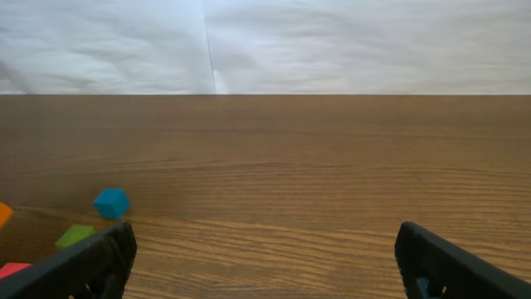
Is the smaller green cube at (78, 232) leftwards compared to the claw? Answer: Yes.
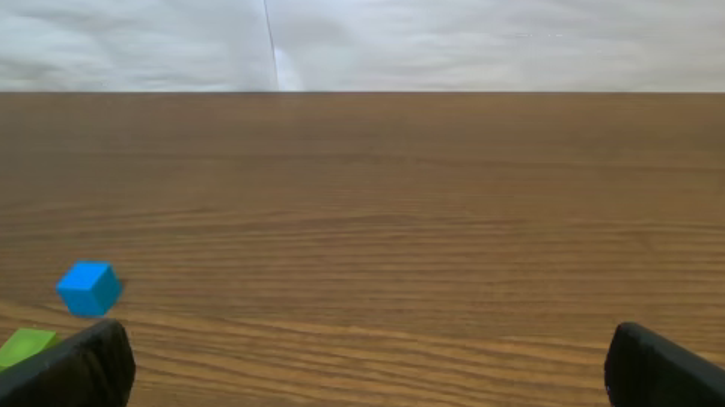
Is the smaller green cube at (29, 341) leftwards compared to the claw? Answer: Yes.
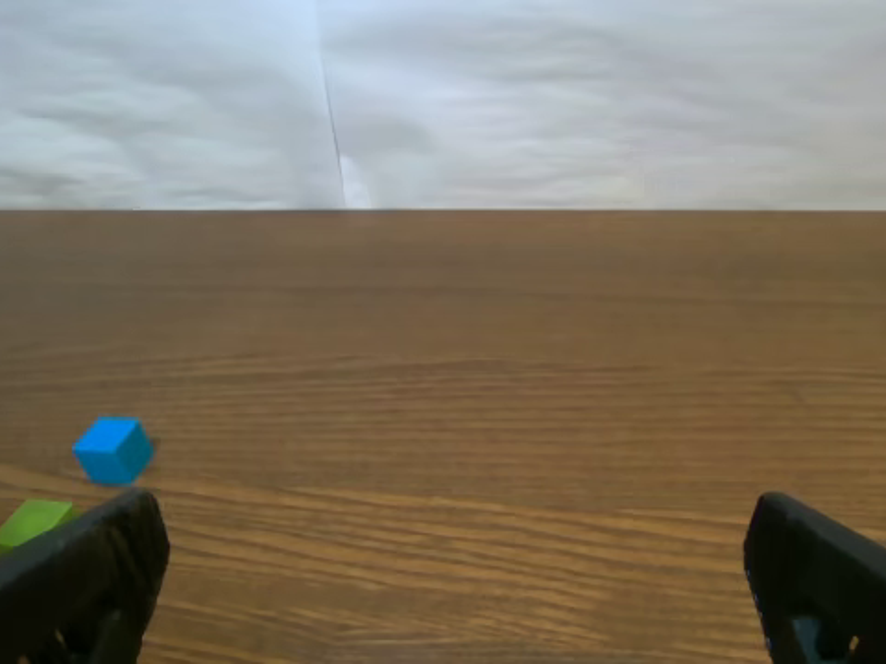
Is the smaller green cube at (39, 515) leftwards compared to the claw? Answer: Yes.
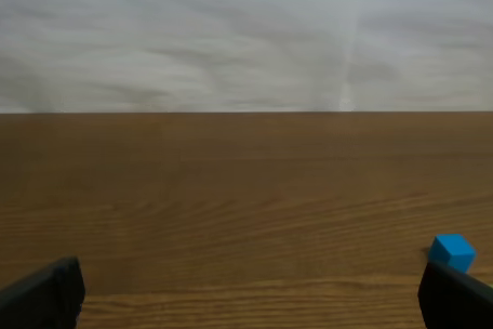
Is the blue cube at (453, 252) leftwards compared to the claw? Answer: No.
